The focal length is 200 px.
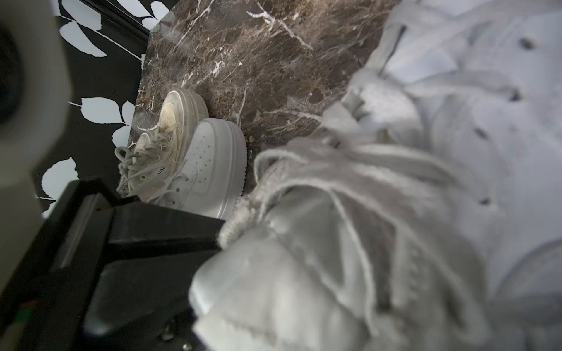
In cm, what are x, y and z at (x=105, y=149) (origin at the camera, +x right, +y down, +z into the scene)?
(-50.9, -8.5, 58.2)

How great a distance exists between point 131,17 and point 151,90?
26.5 cm

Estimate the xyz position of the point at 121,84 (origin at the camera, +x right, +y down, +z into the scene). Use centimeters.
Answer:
(-48.2, -27.5, 60.3)

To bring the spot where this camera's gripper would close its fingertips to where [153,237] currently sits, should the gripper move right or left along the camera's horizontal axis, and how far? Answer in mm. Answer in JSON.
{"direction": "left", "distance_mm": 47}

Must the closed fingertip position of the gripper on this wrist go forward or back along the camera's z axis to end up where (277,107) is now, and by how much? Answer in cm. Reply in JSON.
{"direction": "forward", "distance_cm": 15.0}

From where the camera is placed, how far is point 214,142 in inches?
8.98

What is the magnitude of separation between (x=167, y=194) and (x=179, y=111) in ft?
0.495

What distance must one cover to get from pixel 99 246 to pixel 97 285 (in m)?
0.013

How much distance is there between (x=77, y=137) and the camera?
1.763ft

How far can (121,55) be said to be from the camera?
601mm

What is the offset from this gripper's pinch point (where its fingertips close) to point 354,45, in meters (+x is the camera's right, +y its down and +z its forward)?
(0.076, -0.177, 0.102)

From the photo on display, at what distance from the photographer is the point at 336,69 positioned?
0.673ft

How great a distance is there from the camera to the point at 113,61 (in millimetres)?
588

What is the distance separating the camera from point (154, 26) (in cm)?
60.3

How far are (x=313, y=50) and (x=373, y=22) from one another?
6.3 cm

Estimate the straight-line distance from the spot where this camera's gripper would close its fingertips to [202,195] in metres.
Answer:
0.151

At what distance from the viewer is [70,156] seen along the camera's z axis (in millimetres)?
528

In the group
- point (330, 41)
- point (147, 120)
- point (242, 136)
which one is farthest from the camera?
point (147, 120)

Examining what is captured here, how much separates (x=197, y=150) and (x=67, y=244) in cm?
16.7

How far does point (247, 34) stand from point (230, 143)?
0.185 metres

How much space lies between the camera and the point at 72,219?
7.9cm

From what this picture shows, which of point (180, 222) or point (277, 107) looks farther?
point (277, 107)

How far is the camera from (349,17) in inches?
8.10

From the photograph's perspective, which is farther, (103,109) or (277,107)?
(103,109)

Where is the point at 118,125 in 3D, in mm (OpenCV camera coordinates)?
(-487, -156, 602)

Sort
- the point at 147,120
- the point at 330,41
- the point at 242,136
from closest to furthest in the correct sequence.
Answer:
1. the point at 330,41
2. the point at 242,136
3. the point at 147,120

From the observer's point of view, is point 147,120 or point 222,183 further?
point 147,120
